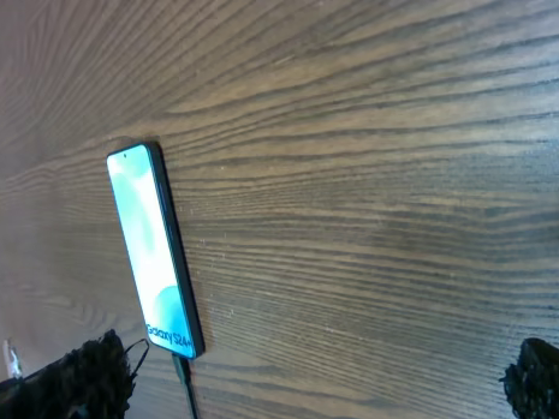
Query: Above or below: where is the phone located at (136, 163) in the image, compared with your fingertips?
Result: above
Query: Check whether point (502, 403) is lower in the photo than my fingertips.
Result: yes
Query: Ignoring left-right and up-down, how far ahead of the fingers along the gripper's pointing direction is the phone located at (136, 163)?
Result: 18.8 centimetres
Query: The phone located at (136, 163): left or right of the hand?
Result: left
